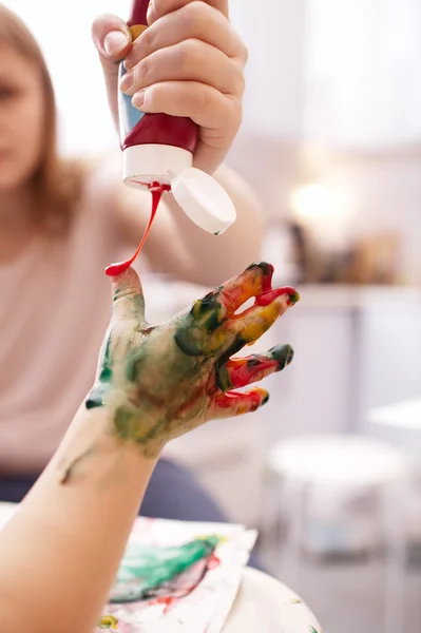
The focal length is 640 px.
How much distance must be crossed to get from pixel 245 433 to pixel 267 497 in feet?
1.17

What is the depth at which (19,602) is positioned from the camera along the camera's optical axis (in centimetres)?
31

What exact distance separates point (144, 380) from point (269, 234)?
194 cm

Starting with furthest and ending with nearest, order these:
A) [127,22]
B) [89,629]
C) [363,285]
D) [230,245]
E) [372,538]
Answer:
[363,285], [372,538], [230,245], [127,22], [89,629]

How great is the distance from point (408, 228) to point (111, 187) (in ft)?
5.82

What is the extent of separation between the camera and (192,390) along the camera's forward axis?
14.7 inches

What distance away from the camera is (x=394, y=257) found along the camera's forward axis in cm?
242

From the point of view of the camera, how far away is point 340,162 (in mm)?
2438

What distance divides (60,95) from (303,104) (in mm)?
1074

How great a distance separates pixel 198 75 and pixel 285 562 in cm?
174

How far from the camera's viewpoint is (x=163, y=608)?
17.0 inches

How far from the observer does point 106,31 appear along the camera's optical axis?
398mm

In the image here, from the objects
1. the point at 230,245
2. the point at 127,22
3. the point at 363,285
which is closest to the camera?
the point at 127,22

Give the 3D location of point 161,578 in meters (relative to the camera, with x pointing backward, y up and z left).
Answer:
(-0.47, -0.19, 0.04)

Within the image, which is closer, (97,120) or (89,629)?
(89,629)

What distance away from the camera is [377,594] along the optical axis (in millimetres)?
1727

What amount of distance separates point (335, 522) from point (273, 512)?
0.20 metres

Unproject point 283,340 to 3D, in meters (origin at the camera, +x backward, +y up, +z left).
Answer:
(-2.11, -0.08, -0.24)

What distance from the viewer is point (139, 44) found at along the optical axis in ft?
1.28

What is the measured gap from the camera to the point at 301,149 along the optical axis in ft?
7.70

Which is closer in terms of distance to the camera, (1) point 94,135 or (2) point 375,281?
(1) point 94,135

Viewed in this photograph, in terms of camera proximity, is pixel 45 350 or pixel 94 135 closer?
pixel 45 350

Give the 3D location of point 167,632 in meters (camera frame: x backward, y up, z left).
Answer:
(-0.40, -0.20, 0.03)
